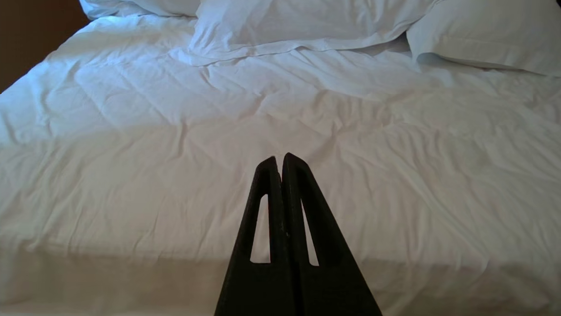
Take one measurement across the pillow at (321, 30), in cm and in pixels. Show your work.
True size ≈ 61.7 cm
Edges: (195, 30), (404, 30)
Size in pixels = 404 - 195 = 209 px
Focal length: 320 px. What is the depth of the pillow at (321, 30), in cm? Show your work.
Depth = focal length * true size / size in pixels = 320 * 61.7 / 209 = 94.5 cm
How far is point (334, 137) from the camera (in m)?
0.641
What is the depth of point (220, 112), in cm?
72.3
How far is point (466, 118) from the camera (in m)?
0.681
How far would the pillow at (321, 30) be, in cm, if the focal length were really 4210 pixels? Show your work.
Depth = focal length * true size / size in pixels = 4210 * 61.7 / 209 = 1242.9 cm
